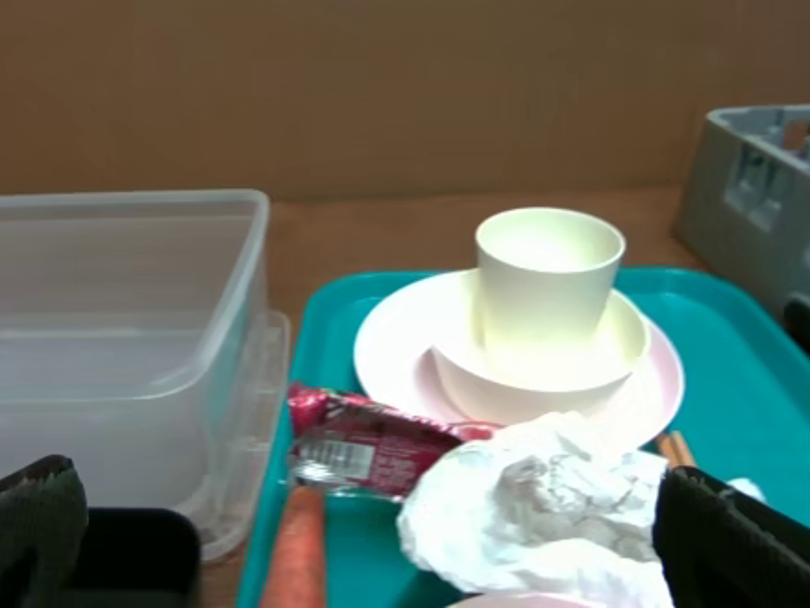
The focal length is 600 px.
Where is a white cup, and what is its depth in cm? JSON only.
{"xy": [548, 248], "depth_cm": 33.8}
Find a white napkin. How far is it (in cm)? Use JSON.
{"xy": [527, 509], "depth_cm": 20.2}
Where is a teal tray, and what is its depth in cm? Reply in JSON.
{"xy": [770, 424], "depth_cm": 32.0}
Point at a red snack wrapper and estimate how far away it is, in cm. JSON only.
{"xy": [367, 448], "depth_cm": 25.8}
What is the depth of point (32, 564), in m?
0.08
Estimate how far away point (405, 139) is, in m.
0.58
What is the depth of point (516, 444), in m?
0.24
